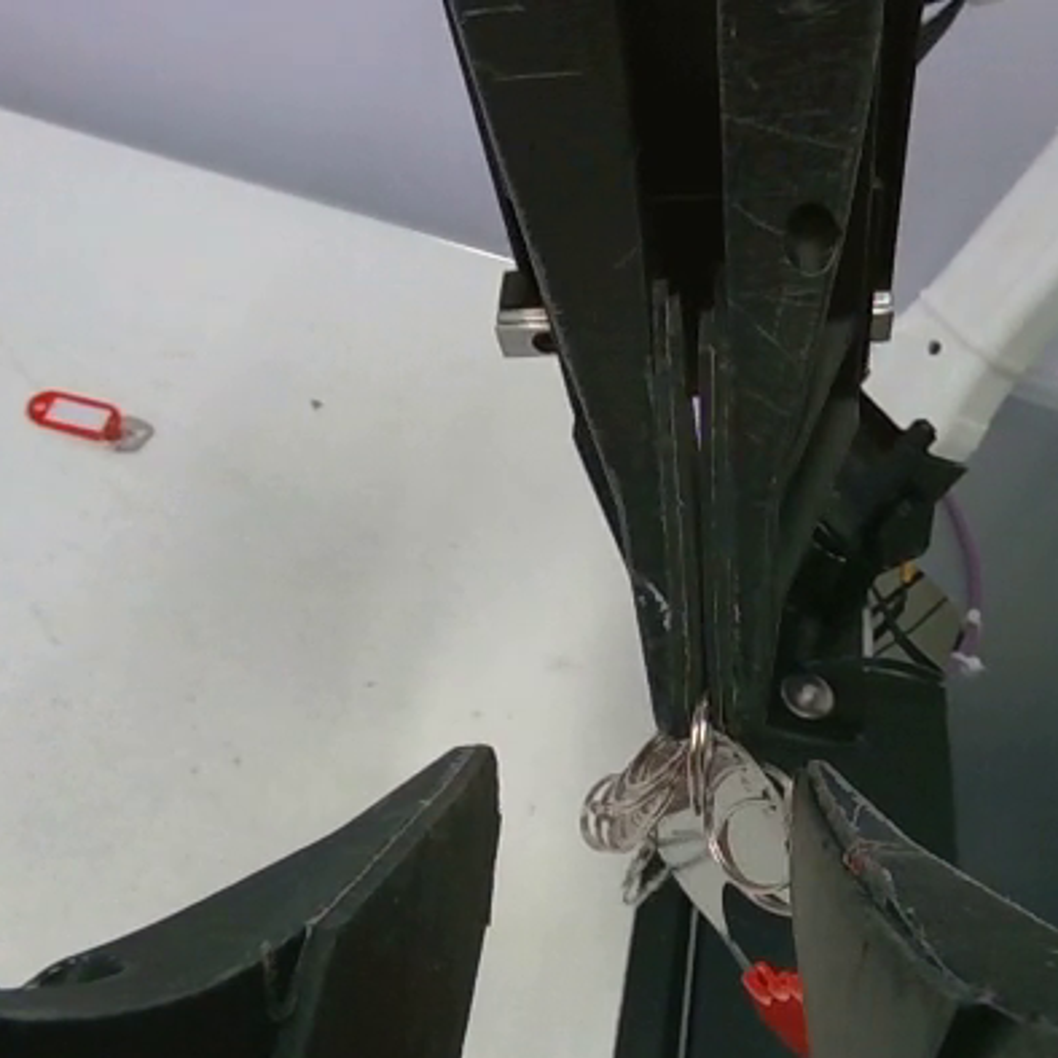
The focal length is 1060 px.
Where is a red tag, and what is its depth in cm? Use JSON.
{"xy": [55, 409], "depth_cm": 56.0}
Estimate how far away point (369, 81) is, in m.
0.710
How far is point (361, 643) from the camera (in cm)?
53.0
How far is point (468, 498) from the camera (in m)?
0.605
